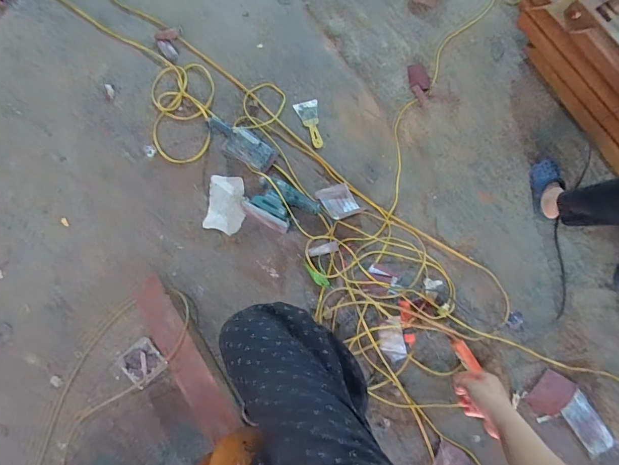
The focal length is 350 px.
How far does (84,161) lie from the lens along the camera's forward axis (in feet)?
4.40

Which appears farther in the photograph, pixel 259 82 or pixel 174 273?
pixel 259 82

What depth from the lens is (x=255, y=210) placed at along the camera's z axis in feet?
3.97

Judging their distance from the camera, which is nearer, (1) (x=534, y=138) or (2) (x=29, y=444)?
(2) (x=29, y=444)

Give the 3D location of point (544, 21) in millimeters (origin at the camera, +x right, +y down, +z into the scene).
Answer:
(789, -707, 1191)

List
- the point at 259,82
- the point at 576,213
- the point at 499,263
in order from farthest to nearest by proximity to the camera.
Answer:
the point at 259,82
the point at 499,263
the point at 576,213

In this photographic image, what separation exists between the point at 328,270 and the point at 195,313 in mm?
488

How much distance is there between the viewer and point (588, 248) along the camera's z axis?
126.0cm

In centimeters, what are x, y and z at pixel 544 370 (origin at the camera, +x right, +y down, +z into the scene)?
(77.7, 45.7, 117.4)

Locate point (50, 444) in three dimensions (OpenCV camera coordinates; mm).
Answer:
(-839, 683, 1143)

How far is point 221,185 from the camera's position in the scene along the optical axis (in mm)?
1321

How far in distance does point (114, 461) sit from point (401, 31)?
6.123ft

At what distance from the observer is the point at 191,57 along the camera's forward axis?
1.42m

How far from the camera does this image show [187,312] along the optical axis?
3.780 feet

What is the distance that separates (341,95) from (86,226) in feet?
3.54

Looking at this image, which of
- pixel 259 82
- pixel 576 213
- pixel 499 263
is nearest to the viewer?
pixel 576 213

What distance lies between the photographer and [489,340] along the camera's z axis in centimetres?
120.7

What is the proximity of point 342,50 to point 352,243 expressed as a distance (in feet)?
2.64

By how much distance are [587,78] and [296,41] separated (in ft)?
3.45

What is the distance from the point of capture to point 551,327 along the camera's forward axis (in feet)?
3.96

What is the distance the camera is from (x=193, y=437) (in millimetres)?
1172

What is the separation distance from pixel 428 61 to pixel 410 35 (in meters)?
0.14

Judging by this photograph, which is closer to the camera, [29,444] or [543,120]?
[29,444]
